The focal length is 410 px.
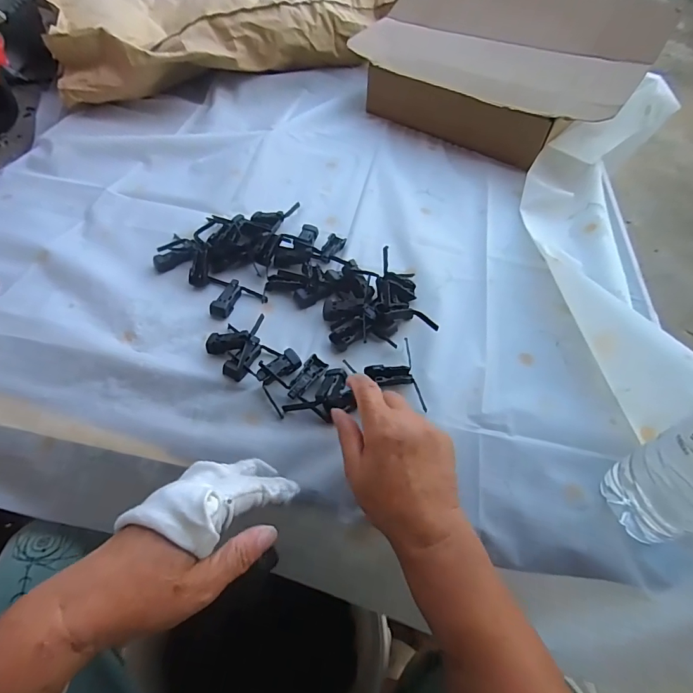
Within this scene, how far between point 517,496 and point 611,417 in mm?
133

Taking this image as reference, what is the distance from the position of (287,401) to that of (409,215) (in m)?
0.327

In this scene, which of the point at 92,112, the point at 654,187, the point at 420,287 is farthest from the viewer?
the point at 654,187

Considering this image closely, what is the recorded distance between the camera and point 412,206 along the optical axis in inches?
22.87

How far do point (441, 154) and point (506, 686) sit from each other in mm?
655

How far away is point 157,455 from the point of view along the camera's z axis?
368mm

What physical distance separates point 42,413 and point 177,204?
327 millimetres

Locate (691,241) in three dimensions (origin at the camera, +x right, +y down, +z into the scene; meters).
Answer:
(1.183, -0.364, 1.444)

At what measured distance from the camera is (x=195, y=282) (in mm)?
476

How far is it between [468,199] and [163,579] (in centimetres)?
57.4

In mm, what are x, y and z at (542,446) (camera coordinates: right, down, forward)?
(175, 89, 376)

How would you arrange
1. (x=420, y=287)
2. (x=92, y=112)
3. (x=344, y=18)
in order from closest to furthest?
1. (x=420, y=287)
2. (x=92, y=112)
3. (x=344, y=18)

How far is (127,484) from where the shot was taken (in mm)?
365

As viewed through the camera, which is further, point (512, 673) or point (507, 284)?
point (507, 284)

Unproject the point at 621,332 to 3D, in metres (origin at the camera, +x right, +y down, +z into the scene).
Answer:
(0.257, -0.013, 0.395)

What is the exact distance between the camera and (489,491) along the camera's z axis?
351 millimetres

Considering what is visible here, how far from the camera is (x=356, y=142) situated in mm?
665

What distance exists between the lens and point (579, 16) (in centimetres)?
62.6

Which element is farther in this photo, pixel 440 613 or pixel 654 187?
pixel 654 187

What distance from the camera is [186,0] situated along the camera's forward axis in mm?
918

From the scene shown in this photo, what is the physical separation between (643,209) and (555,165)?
1202mm

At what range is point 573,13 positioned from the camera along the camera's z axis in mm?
629

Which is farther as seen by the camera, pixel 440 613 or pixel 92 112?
pixel 92 112
